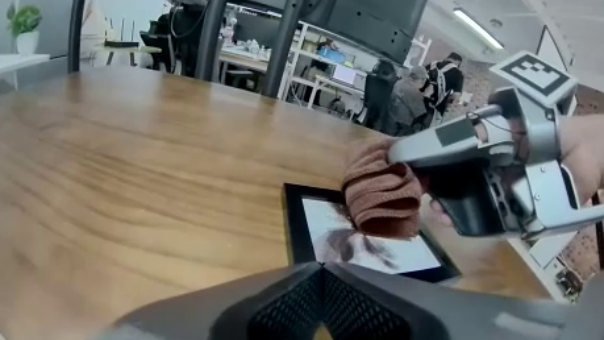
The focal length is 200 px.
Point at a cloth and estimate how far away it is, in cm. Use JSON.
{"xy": [383, 194], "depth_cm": 15.3}
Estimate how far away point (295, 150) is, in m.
0.287
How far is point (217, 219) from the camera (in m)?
0.138
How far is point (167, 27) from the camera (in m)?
1.369
